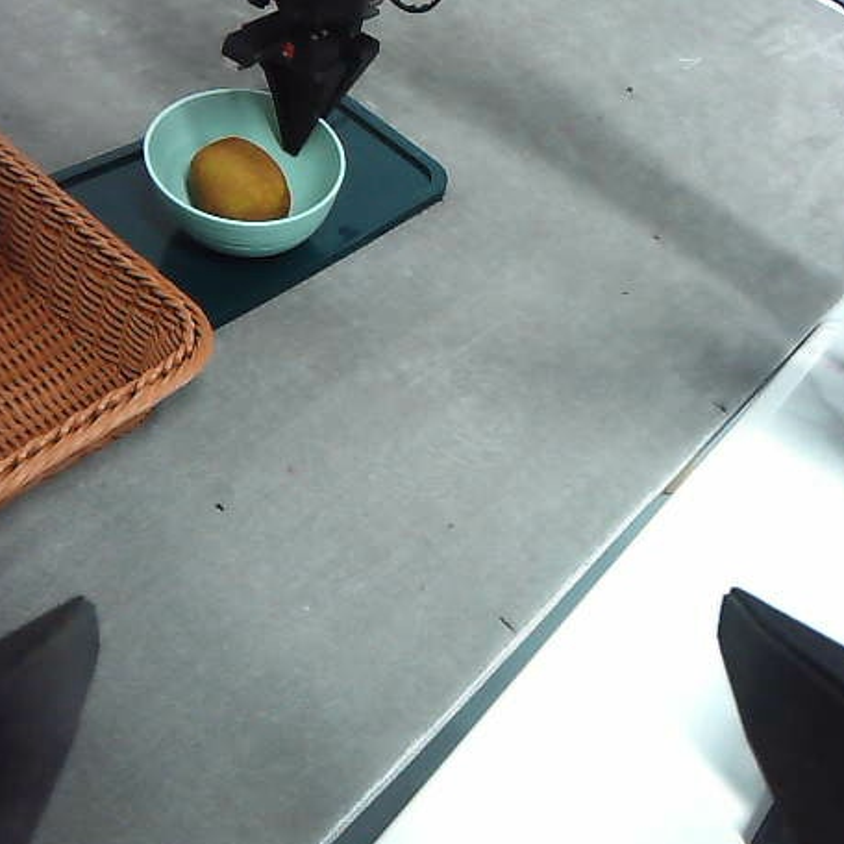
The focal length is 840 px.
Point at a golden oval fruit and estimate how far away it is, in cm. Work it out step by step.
Location: (237, 180)
Edges: (187, 179), (285, 179)
Apparent size = 285 - 187 = 98 px
Real size: about 6.1 cm
Depth = focal length * real size / apparent size = 840 * 6.1 / 98 = 52.3 cm
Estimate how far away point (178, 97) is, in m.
0.635
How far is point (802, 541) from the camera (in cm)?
48.2
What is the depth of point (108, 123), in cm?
60.2
